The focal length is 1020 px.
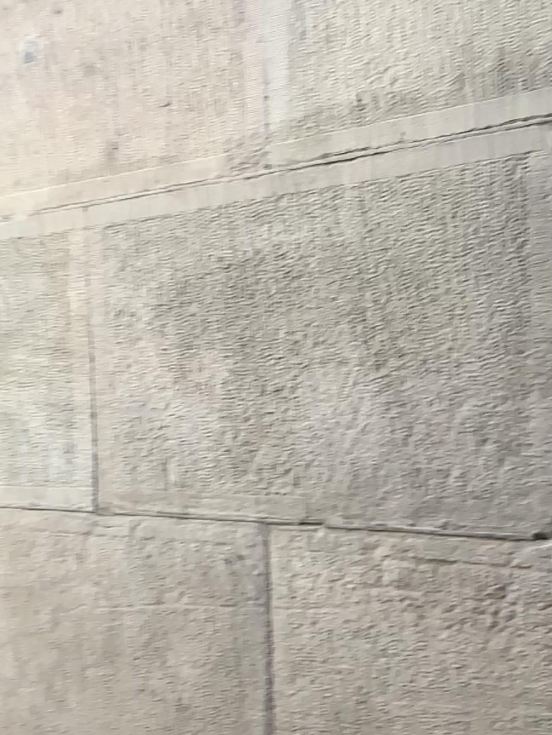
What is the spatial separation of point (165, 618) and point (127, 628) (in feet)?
0.50

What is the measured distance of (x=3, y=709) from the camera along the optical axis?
127 inches

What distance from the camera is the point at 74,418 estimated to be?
3.03m

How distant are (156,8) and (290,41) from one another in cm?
48

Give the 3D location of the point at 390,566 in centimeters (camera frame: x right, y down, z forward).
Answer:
(27, 48, 241)

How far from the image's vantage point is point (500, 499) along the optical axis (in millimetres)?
2252

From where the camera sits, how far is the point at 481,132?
228cm

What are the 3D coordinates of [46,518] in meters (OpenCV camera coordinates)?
(-0.70, 0.46, 3.10)

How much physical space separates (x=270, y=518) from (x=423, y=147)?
995 millimetres

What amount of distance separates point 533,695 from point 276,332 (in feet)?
3.51

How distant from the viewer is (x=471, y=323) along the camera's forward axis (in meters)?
2.29

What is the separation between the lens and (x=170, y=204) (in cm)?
281

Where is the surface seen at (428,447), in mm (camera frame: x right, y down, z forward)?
(354, 186, 2357)

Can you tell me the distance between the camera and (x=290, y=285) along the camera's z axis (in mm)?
2581

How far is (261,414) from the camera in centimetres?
264

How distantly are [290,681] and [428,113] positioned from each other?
1.43 meters

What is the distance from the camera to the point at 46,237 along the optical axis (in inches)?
122

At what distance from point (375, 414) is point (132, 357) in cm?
80
